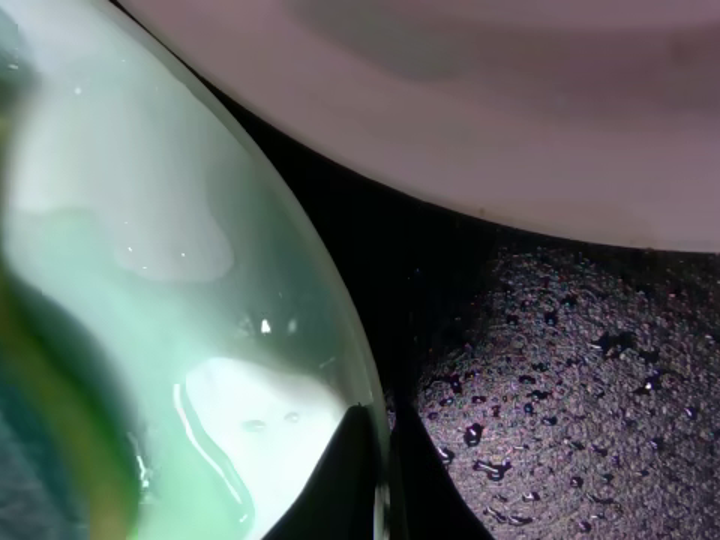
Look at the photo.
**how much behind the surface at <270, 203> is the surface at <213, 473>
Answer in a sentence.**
The depth gap between the surface at <270, 203> and the farther surface at <213, 473> is 1.0 inches.

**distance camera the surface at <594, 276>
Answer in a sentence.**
The surface at <594, 276> appears at a camera distance of 3.4 inches.

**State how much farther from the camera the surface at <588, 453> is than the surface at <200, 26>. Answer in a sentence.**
Subtracting the depth of the surface at <200, 26> from that of the surface at <588, 453> gives 0.8 inches.

